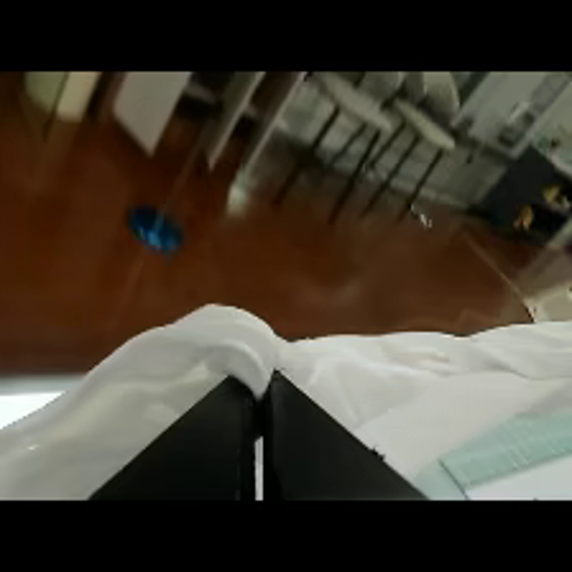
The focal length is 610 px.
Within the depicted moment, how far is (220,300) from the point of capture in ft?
7.407

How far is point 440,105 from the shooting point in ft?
10.844

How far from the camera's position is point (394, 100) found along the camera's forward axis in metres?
3.057
